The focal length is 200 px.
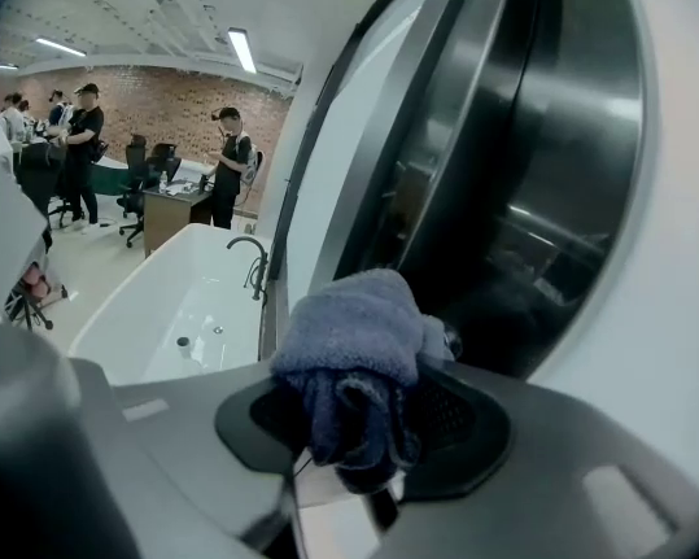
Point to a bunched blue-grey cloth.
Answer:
(349, 339)

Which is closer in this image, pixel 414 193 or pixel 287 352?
pixel 287 352

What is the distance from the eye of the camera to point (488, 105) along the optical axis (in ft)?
0.221

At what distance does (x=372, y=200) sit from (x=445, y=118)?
0.071 m

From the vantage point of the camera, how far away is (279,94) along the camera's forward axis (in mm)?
2435

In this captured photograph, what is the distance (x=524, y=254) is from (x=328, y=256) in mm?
145

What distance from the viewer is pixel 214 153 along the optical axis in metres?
1.544

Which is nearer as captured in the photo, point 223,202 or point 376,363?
point 376,363

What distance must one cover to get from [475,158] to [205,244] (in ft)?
6.094

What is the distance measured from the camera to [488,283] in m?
0.091

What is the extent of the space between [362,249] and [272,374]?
100 mm

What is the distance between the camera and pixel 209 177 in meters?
1.717

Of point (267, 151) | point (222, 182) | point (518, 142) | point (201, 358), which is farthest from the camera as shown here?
point (267, 151)

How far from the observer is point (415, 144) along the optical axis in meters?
0.105

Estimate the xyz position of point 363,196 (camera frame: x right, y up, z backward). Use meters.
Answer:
(0.010, 0.058, -0.129)

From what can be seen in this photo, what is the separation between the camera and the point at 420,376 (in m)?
0.087

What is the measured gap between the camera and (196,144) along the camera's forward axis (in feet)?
8.290

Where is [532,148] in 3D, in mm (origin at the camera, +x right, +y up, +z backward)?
(98, 68, -65)
